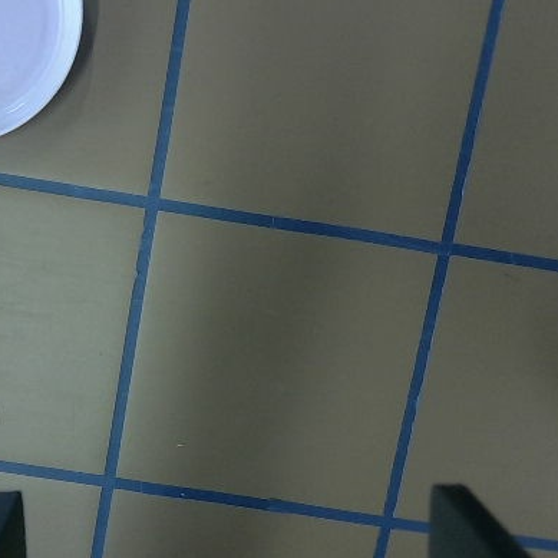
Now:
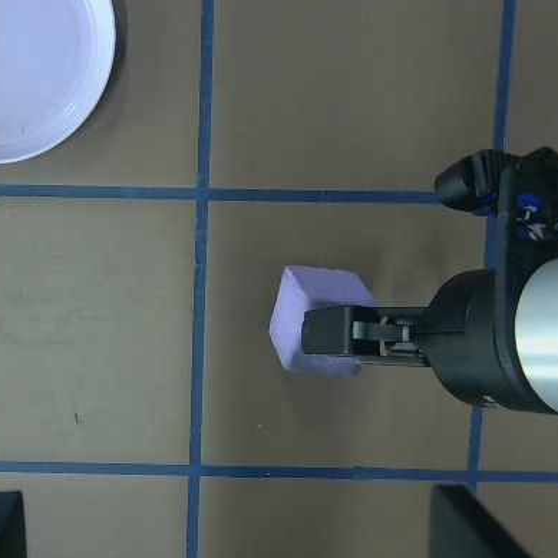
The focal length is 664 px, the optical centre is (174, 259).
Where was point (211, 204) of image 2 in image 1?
[160, 215]
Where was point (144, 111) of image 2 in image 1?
[103, 110]
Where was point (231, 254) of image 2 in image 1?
[174, 268]
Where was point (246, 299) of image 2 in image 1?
[182, 315]
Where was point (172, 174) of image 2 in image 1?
[124, 178]
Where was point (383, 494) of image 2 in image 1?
[296, 529]
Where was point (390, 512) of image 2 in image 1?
[300, 548]
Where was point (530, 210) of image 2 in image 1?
moved
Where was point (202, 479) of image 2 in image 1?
[116, 492]
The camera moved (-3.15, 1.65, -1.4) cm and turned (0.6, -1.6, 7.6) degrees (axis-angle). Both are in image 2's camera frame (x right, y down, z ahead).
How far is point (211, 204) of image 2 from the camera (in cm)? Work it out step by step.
Same point in image 1: (160, 215)
Lens distortion: small
With the camera's turn undone = (160, 215) rotated by (-0.6, 1.6, -7.6) degrees = (173, 223)
Disparity in x = 173 - 211 = -38 px
Pixels from centre = 173 - 174 = -1 px
Depth = (focal length × move right - pixels from centre × move ahead) / disparity = (664 × (-3.15) - (-1) × (-1.4)) / (-38) = (-2091.6 - 1.4) / (-38) = -2093 / (-38) = 55.1 cm
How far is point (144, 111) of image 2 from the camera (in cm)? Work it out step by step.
Same point in image 1: (103, 110)
Lens distortion: small
With the camera's turn undone = (103, 110) rotated by (-0.6, 1.6, -7.6) degrees = (103, 127)
Disparity in x = 103 - 144 = -41 px
Pixels from centre = 103 - 174 = -71 px
Depth = (focal length × move right - pixels from centre × move ahead) / disparity = (664 × (-3.15) - (-71) × (-1.4)) / (-41) = (-2091.6 - 99.4) / (-41) = -2191 / (-41) = 53.4 cm
